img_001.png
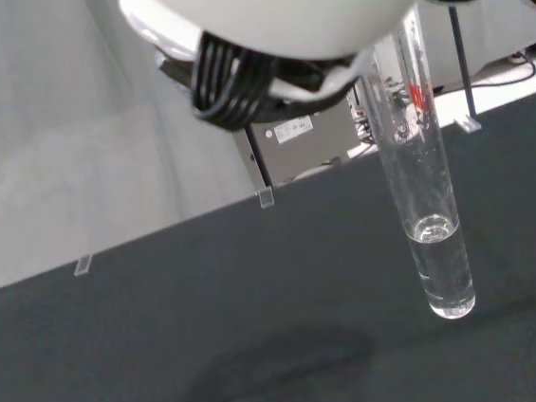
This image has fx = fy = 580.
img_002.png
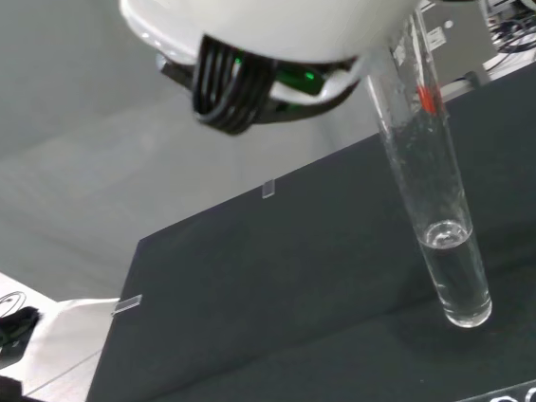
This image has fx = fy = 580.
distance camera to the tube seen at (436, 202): 362mm
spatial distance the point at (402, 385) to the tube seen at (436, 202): 202mm
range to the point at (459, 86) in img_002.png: 2211mm
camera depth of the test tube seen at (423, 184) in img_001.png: 342mm
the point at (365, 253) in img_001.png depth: 594mm
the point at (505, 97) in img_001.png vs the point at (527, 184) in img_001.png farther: the point at (505, 97) in img_001.png
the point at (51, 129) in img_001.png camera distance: 1420mm
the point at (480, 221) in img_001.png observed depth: 576mm
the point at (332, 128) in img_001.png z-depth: 2123mm
